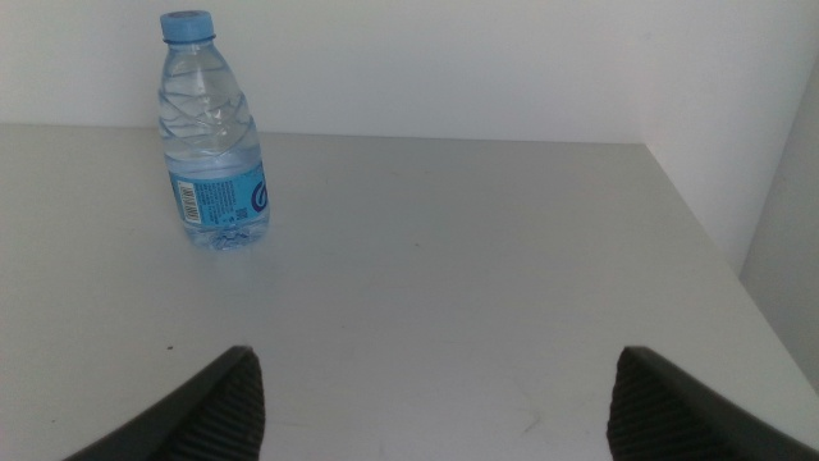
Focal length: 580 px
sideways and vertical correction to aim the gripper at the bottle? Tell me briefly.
You'd go 143 mm to the left and 9 mm up.

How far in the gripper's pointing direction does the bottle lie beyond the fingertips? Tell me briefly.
Around 288 mm forward.

